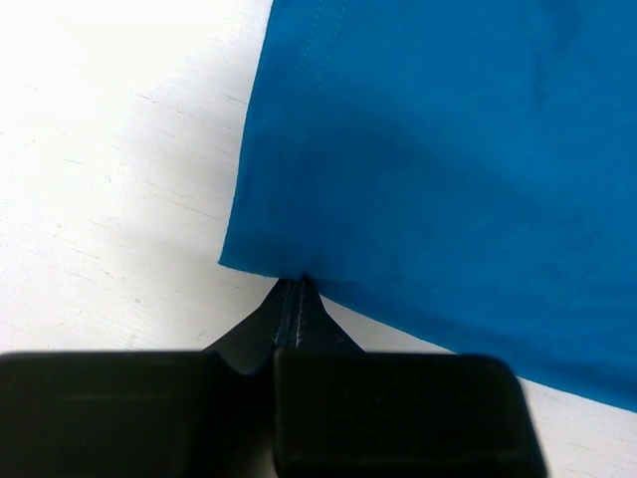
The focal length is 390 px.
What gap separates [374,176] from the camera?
13.6cm

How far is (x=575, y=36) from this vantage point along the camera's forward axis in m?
0.109

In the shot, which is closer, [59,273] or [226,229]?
[226,229]

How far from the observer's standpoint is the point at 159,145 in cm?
14.3

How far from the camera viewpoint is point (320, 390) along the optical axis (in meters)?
0.032

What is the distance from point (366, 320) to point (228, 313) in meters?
0.060

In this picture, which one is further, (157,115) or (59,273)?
(59,273)

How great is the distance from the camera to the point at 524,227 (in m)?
0.135

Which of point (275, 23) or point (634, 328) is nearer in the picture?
point (275, 23)

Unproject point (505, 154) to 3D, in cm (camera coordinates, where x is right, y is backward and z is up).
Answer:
(6.3, -12.6, 2.8)

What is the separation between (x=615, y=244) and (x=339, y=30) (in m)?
0.116

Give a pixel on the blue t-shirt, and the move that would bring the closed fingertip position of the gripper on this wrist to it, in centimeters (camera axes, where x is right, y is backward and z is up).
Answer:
(448, 158), offset (5.1, 2.0, 4.5)

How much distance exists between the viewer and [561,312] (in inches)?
5.65

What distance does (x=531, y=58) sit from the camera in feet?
0.372

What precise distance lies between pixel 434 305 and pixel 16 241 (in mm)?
184

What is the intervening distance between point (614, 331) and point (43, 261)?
23.9cm

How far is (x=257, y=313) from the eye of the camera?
106 millimetres

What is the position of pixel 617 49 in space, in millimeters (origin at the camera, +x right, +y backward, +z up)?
(86, -108, 54)
